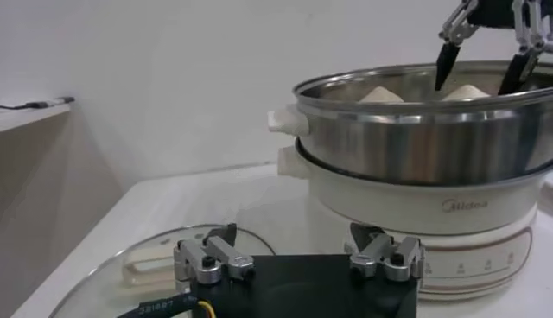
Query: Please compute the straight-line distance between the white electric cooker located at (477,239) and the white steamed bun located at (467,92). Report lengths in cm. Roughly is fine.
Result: 19
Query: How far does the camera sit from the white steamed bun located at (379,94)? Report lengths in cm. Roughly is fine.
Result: 41
